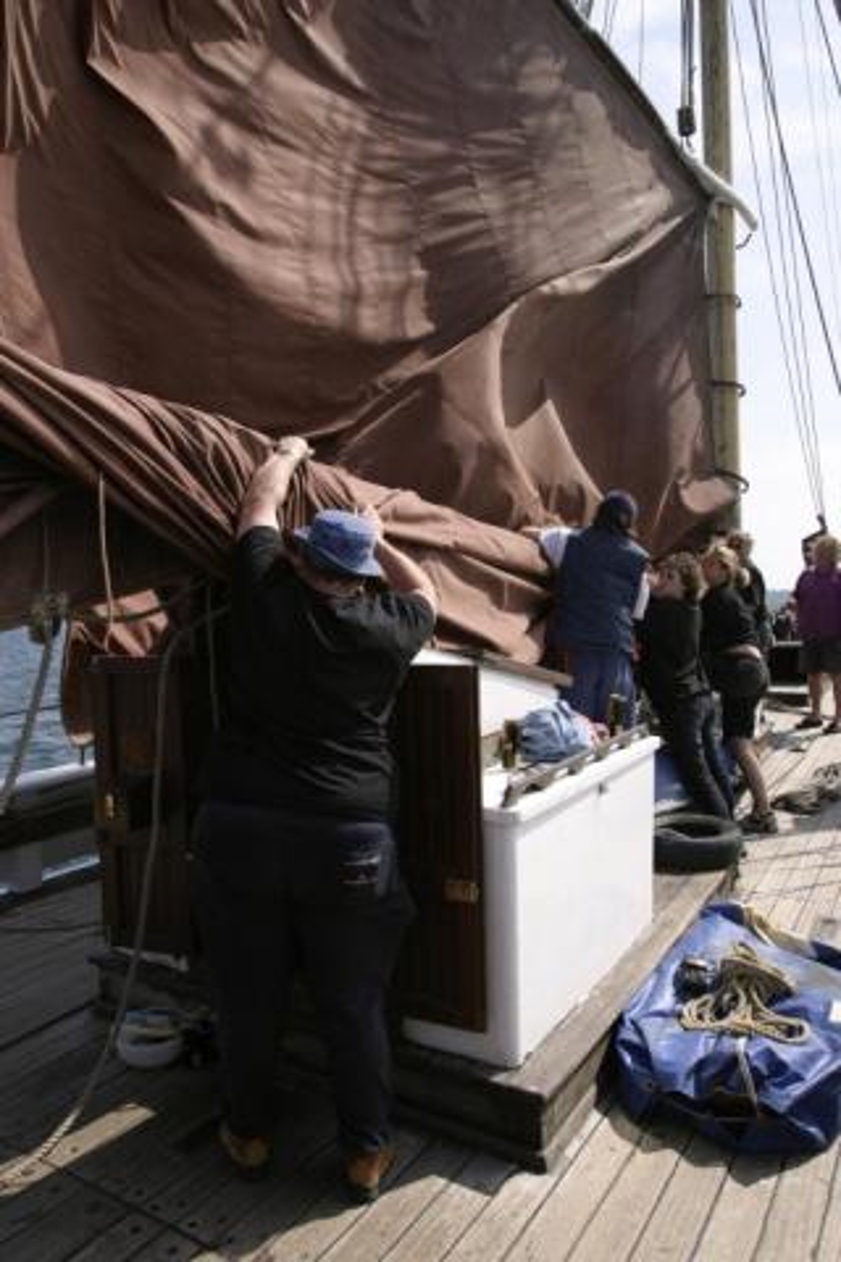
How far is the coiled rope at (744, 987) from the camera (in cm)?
314.0
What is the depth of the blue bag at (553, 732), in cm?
324.6
